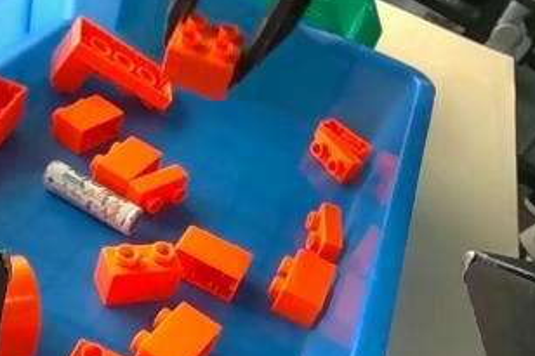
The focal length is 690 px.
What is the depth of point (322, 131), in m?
0.371
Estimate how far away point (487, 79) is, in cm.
59.2
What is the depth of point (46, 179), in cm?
30.1
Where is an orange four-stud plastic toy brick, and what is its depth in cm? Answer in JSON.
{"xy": [204, 49], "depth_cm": 33.0}
